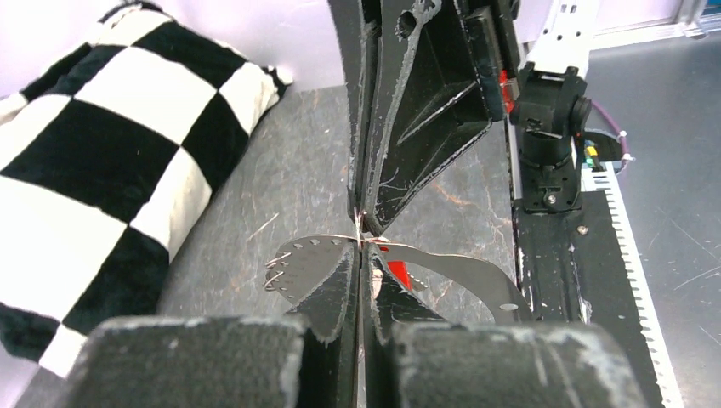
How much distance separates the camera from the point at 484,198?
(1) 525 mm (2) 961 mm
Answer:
1
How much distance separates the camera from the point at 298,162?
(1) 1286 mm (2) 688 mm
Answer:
2
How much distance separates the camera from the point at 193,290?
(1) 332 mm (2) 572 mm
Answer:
2
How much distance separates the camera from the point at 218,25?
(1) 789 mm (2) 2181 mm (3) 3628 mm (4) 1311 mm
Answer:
1
